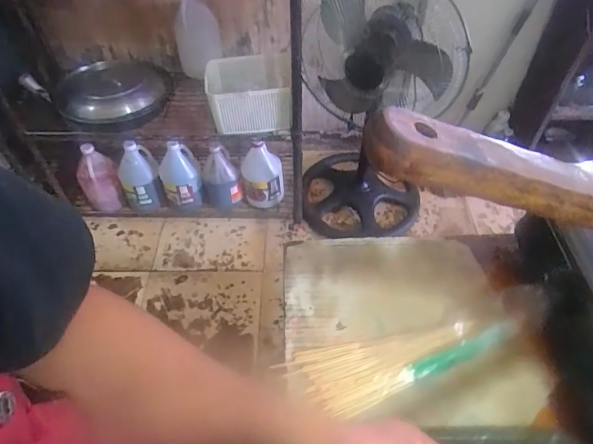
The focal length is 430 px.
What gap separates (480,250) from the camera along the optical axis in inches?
25.13

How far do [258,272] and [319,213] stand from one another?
0.39 meters

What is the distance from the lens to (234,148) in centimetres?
223.7

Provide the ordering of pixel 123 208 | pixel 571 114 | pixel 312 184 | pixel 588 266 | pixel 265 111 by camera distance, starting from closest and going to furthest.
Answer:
pixel 588 266, pixel 265 111, pixel 571 114, pixel 123 208, pixel 312 184

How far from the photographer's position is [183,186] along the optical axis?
1656 mm

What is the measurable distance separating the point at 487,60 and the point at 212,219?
3.905 feet

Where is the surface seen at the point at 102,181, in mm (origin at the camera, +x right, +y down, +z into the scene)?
(-744, -155, 1651)

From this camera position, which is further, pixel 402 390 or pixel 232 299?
pixel 232 299

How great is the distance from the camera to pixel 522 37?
145.8cm

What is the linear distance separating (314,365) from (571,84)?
4.752ft

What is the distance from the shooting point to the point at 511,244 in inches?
24.87

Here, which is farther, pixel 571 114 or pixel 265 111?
pixel 571 114

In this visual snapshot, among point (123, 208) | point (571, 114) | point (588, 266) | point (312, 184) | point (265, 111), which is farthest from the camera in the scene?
point (312, 184)

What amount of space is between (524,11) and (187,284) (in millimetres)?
1461

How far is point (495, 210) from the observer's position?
180.1 centimetres

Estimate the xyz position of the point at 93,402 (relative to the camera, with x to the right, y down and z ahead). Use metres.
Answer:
(-0.136, 0.121, 0.288)

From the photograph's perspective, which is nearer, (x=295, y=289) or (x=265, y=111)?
(x=295, y=289)

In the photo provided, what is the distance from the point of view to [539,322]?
20.38 inches

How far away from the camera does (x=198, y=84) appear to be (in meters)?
1.57

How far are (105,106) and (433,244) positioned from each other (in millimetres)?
1114

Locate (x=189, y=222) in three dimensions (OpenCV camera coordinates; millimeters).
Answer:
(-438, 1, 1763)

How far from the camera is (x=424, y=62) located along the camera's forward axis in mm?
1085

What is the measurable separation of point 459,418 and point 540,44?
59.94 inches
